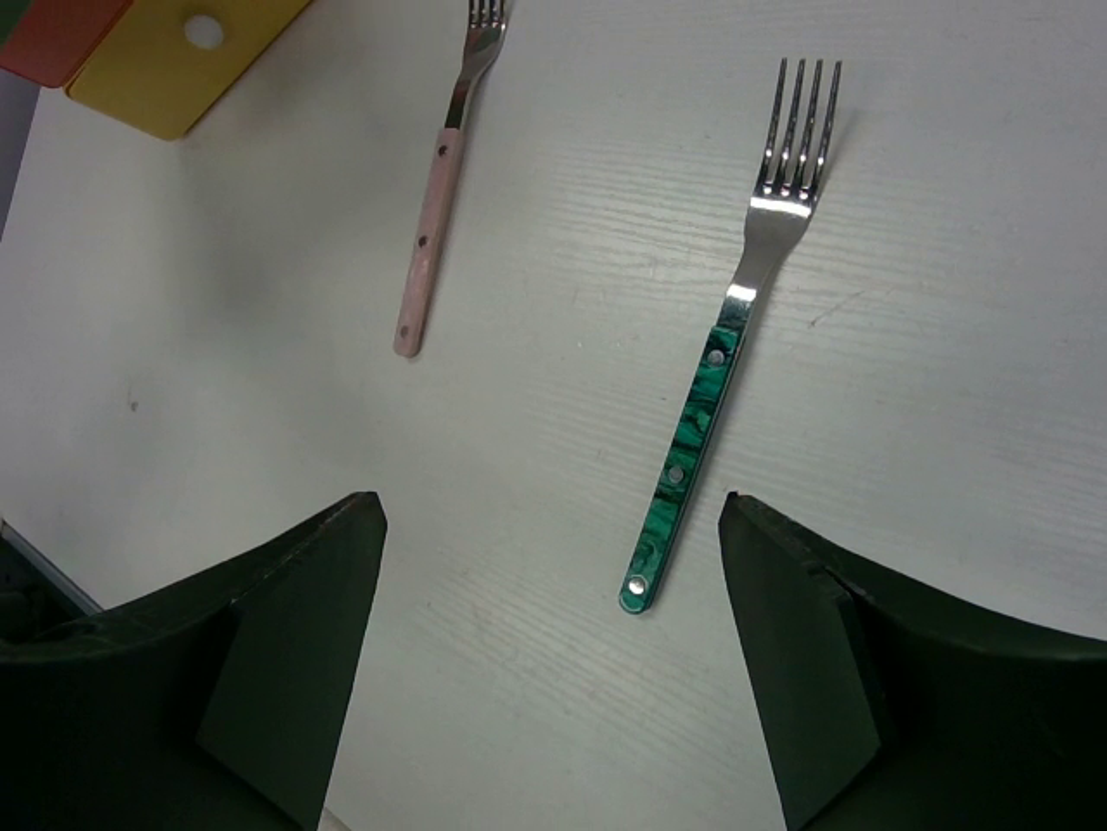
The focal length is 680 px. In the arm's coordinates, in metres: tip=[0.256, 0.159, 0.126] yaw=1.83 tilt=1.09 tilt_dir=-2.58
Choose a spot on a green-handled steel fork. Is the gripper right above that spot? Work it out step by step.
Green-handled steel fork: pixel (718, 348)
Going straight down, the gripper lands at: (718, 512)
Gap right in the picture ≈ 0.006 m
Gap up in the picture ≈ 0.061 m
Picture right, in the arm's axes = (cos(yaw), sin(yaw)) = (cos(1.83), sin(1.83)) = (-0.256, 0.967)
Picture up, in the arm's axes = (-sin(yaw), cos(yaw)) = (-0.967, -0.256)
Move = gap right × picture right + gap up × picture up = 0.006 × (-0.256, 0.967) + 0.061 × (-0.967, -0.256) = (-0.061, -0.010) m
Goal = tip + move = (0.256, 0.159) + (-0.061, -0.010) = (0.195, 0.149) m
Distance to move = √((-0.061)² + (-0.010)²) = 0.062 m
Lined up (within 0.02 m)? 0.062 ≥ 0.02, so no
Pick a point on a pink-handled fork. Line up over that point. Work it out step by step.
Pink-handled fork: pixel (435, 225)
Going straight down, the gripper lands at: (718, 512)
Gap right in the picture ≈ -0.133 m
Gap up in the picture ≈ 0.141 m
Picture right, in the arm's axes = (cos(yaw), sin(yaw)) = (cos(1.83), sin(1.83)) = (-0.256, 0.967)
Picture up, in the arm's axes = (-sin(yaw), cos(yaw)) = (-0.967, -0.256)
Move = gap right × picture right + gap up × picture up = -0.133 × (-0.256, 0.967) + 0.141 × (-0.967, -0.256) = (-0.102, -0.165) m
Goal = tip + move = (0.256, 0.159) + (-0.102, -0.165) = (0.154, -0.006) m
Distance to move = √((-0.102)² + (-0.165)²) = 0.194 m
Already lined up (within 0.02 m)? 0.194 ≥ 0.02, so no
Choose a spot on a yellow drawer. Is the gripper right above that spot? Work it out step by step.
Yellow drawer: pixel (147, 71)
Going straight down, the gripper lands at: (718, 512)
Gap right in the picture ≈ -0.334 m
Gap up in the picture ≈ 0.274 m
Picture right, in the arm's axes = (cos(yaw), sin(yaw)) = (cos(1.83), sin(1.83)) = (-0.256, 0.967)
Picture up, in the arm's axes = (-sin(yaw), cos(yaw)) = (-0.967, -0.256)
Move = gap right × picture right + gap up × picture up = -0.334 × (-0.256, 0.967) + 0.274 × (-0.967, -0.256) = (-0.179, -0.393) m
Goal = tip + move = (0.256, 0.159) + (-0.179, -0.393) = (0.077, -0.234) m
Distance to move = √((-0.179)² + (-0.393)²) = 0.432 m
Lined up (within 0.02 m)? 0.432 ≥ 0.02, so no
